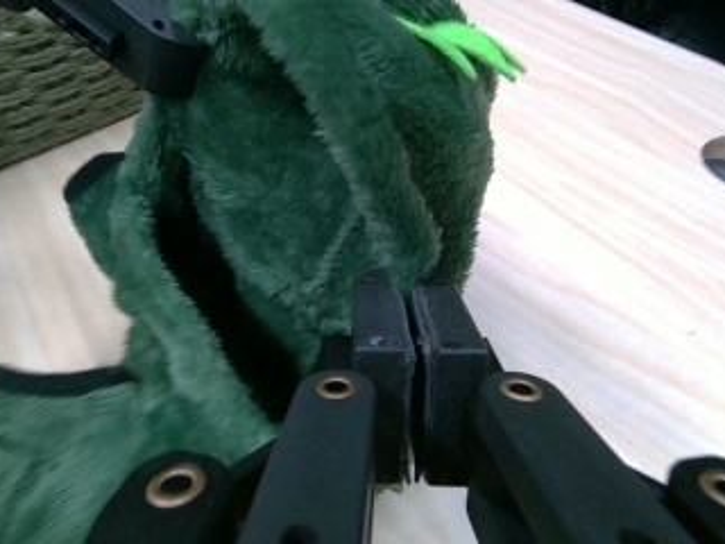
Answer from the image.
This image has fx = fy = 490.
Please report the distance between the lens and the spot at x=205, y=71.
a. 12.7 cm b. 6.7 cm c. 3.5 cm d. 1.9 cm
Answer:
a. 12.7 cm
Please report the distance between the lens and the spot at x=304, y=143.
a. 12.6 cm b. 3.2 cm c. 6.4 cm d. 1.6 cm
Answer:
a. 12.6 cm
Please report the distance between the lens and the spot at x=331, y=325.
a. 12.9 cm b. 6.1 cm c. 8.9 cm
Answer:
a. 12.9 cm
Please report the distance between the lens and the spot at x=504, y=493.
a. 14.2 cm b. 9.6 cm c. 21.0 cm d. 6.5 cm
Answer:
d. 6.5 cm
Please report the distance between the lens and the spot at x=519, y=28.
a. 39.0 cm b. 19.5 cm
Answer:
a. 39.0 cm
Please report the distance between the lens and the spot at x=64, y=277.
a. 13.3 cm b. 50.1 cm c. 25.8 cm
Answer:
c. 25.8 cm
